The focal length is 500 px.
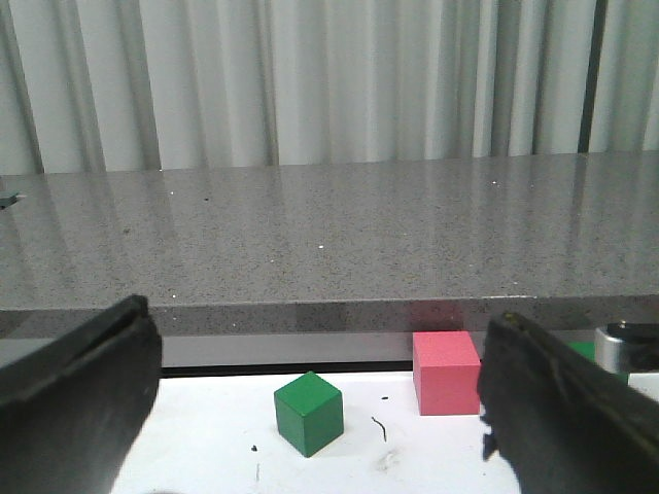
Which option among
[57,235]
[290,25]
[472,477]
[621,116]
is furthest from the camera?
[621,116]

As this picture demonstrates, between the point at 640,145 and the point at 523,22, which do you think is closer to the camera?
the point at 523,22

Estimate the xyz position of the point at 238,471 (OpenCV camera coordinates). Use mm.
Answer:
(-84, 227, 465)

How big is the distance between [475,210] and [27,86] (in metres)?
1.009

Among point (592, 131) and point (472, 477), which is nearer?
point (472, 477)

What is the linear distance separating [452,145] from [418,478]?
0.850 meters

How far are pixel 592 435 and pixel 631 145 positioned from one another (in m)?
1.264

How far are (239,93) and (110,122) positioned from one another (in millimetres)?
304

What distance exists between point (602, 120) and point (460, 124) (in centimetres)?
30.1

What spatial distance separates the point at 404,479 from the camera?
0.449m

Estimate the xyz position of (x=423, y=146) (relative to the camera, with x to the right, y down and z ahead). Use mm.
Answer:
(214, -177, 1156)

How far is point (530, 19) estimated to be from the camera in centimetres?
104.4

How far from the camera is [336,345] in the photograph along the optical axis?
0.582m

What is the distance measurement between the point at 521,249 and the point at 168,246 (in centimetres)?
49.0

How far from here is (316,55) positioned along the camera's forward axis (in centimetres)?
110.0

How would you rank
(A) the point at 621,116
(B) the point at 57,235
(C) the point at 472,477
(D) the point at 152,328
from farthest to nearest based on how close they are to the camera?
1. (A) the point at 621,116
2. (B) the point at 57,235
3. (C) the point at 472,477
4. (D) the point at 152,328

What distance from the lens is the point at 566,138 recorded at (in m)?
1.133

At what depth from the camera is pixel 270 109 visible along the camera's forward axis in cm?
117.2

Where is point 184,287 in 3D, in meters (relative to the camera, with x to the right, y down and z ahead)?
(-0.174, 0.076, 0.607)

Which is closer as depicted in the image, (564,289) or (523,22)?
(564,289)

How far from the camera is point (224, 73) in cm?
110.0

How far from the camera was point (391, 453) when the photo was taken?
0.477 metres

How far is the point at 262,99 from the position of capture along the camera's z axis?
1.150 meters
